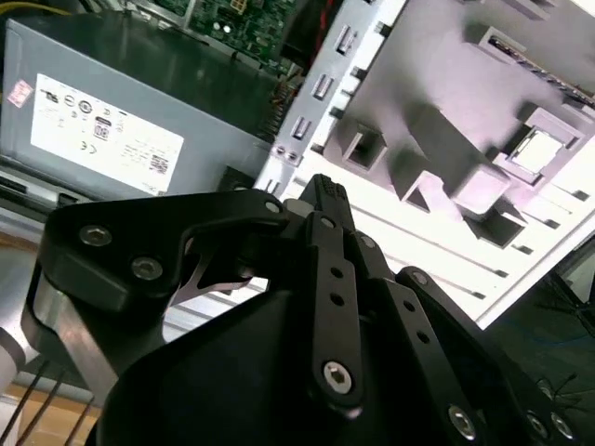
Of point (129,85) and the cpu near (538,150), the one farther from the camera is the cpu near (538,150).
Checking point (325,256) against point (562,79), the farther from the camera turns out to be point (562,79).
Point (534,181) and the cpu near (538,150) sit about 35 millimeters from each other.
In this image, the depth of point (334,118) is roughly 350 millimeters.
